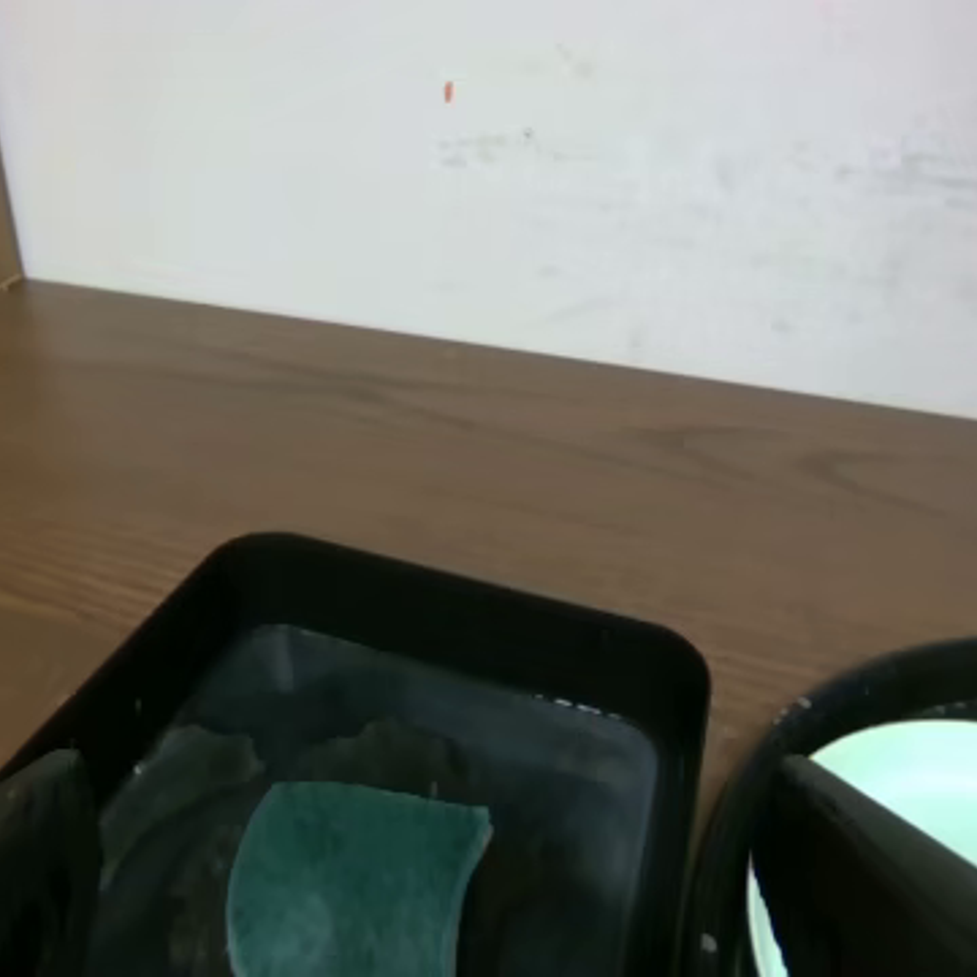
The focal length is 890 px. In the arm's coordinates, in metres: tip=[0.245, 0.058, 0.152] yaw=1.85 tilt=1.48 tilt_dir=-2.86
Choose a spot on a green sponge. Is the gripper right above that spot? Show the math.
Green sponge: pixel (348, 875)
Spot straight below the gripper: below the image
Error right in the image ~ -0.015 m
Error up in the image ~ 0.081 m
Image right, in the arm's axes = (cos(yaw), sin(yaw)) = (cos(1.85), sin(1.85)) = (-0.276, 0.961)
Image up, in the arm's axes = (-sin(yaw), cos(yaw)) = (-0.961, -0.276)
Move = error right * image right + error up * image up = -0.015 * (-0.276, 0.961) + 0.081 * (-0.961, -0.276) = (-0.074, -0.037) m
New position = tip + move = (0.245, 0.058) + (-0.074, -0.037) = (0.171, 0.021) m
Length of the move = sqrt((-0.074)**2 + (-0.037)**2) = 0.083 m
Lined up (within 0.02 m)? 0.083 >= 0.02, so no
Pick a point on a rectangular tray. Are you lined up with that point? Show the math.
Rectangular tray: pixel (454, 611)
Spot straight below the gripper: below the image
Error right in the image ~ 0.015 m
Error up in the image ~ 0.198 m
Image right, in the arm's axes = (cos(yaw), sin(yaw)) = (cos(1.85), sin(1.85)) = (-0.276, 0.961)
Image up, in the arm's axes = (-sin(yaw), cos(yaw)) = (-0.961, -0.276)
Move = error right * image right + error up * image up = 0.015 * (-0.276, 0.961) + 0.198 * (-0.961, -0.276) = (-0.194, -0.040) m
New position = tip + move = (0.245, 0.058) + (-0.194, -0.040) = (0.051, 0.018) m
Length of the move = sqrt((-0.194)**2 + (-0.040)**2) = 0.198 m
Lined up (within 0.02 m)? 0.198 >= 0.02, so no
